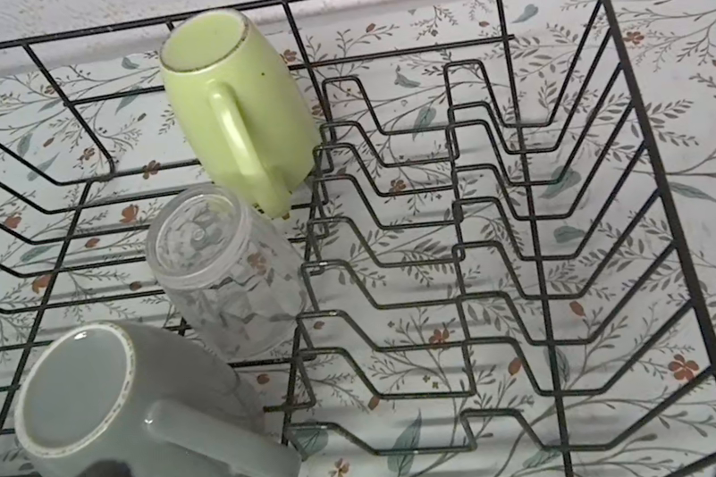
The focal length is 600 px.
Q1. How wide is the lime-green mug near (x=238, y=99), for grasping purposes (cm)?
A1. roughly 8 cm

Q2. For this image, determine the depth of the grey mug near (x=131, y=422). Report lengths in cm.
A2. roughly 24 cm

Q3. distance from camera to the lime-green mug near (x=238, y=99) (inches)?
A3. roughly 14 in

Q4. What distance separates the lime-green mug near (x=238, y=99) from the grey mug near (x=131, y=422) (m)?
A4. roughly 0.18 m

